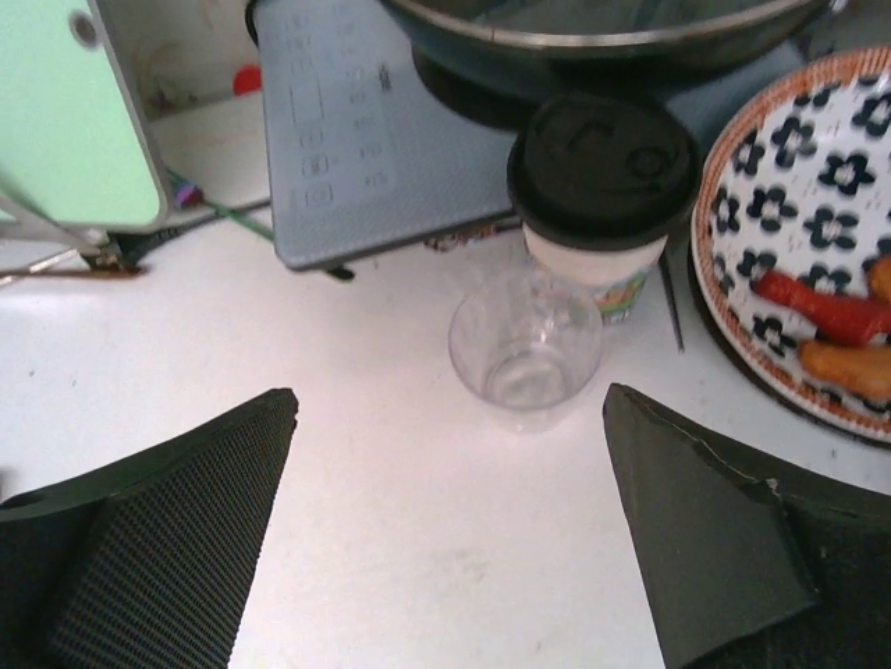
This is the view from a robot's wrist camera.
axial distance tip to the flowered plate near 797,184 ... 7 in
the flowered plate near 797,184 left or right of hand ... Right
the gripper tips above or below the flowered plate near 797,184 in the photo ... Below
